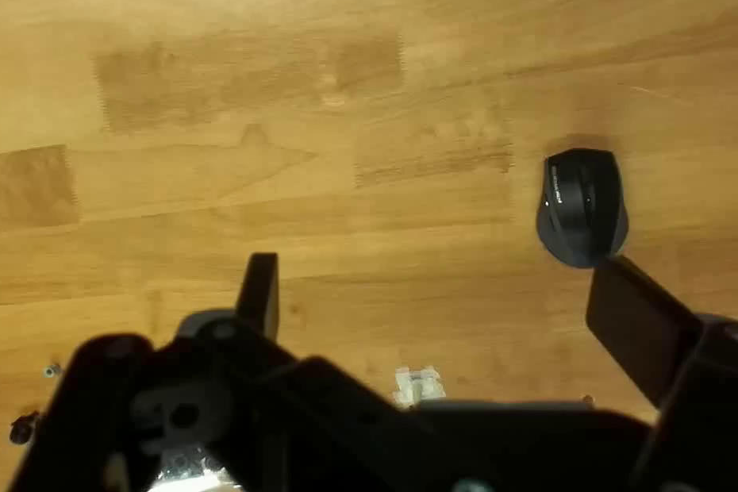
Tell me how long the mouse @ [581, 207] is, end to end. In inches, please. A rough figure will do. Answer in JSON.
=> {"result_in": 4}
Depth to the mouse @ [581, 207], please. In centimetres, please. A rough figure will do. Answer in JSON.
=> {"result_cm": 46}
